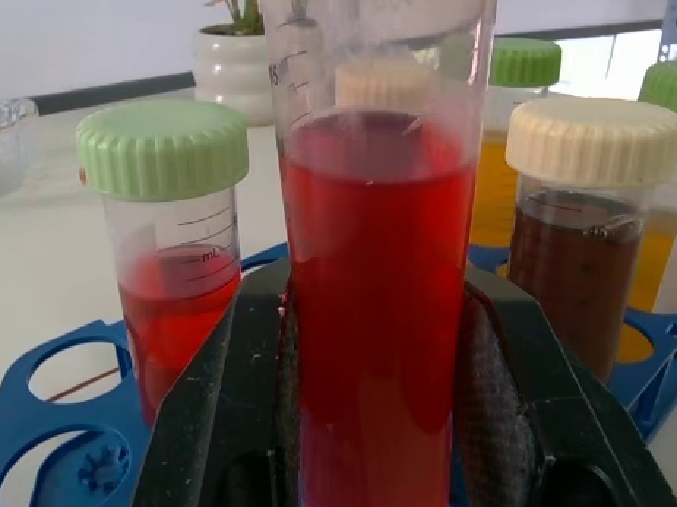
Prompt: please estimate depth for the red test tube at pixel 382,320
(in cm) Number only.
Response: 7.4

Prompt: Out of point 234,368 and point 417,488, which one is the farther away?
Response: point 417,488

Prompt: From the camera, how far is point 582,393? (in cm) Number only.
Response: 6.3

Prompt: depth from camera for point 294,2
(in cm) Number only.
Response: 6.2

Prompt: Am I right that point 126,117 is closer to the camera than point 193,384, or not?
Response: No

